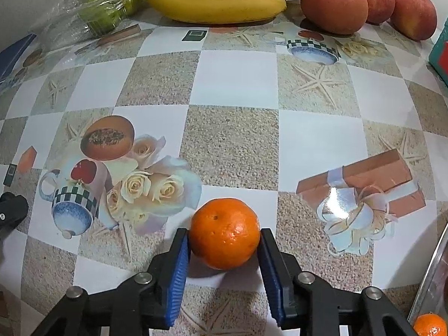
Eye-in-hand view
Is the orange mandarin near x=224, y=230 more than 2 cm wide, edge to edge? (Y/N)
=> Y
